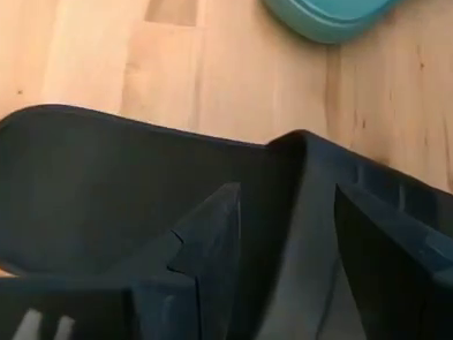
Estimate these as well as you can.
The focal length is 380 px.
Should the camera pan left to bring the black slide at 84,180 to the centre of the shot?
yes

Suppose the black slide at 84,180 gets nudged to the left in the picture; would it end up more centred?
no

